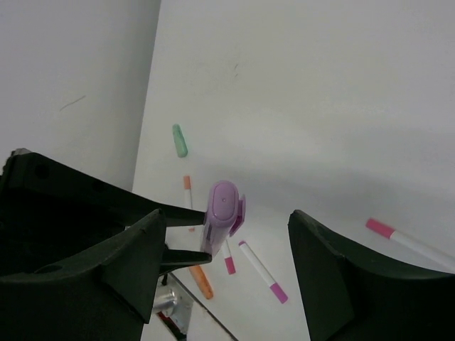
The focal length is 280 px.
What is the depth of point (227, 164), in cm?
53.5
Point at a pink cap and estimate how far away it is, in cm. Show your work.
Position in the image: (275, 288)
Edge pixels: (273, 285), (285, 300)
Size in pixels = √((285 − 273)² + (300 − 285)²) = 19 px
Physical size ≈ 2.9 cm
Depth = focal length × physical size ÷ size in pixels = 280 × 2.9 ÷ 19 = 42.7 cm
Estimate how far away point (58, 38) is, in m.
0.686
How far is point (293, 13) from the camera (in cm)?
43.5
